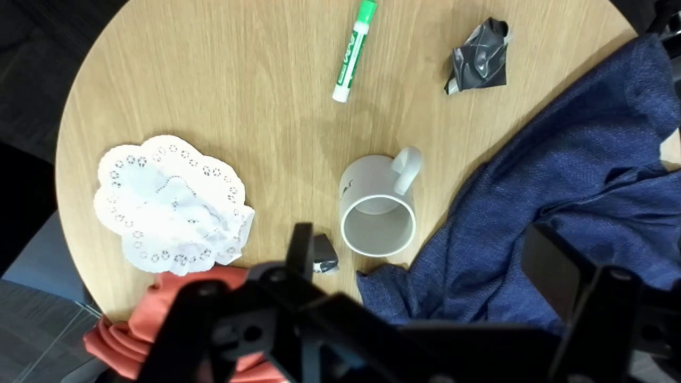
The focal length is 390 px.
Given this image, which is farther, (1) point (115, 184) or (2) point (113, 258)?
(2) point (113, 258)

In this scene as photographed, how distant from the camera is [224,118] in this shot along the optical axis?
50.1 cm

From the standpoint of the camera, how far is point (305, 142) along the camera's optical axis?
0.52 meters

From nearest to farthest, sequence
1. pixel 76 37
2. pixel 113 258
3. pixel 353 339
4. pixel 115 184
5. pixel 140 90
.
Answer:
pixel 353 339 → pixel 140 90 → pixel 115 184 → pixel 113 258 → pixel 76 37

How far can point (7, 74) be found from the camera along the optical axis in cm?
123.6

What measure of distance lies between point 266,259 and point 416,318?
264 mm

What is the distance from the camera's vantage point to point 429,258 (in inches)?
23.62

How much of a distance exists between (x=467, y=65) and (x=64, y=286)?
922 millimetres

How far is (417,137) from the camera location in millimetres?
510

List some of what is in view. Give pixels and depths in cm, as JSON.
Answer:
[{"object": "mug", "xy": [378, 207], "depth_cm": 55.0}]

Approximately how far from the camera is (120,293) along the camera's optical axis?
637 millimetres

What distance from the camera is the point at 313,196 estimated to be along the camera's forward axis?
0.55m

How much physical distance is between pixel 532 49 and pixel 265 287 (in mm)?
463

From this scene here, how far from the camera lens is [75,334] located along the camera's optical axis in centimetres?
162.5

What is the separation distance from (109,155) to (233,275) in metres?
0.24

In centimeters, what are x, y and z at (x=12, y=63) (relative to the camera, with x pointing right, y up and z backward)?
(-103.4, 40.6, -122.0)

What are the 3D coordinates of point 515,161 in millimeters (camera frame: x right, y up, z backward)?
(224, 42, -510)

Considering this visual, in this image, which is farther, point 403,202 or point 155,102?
point 155,102
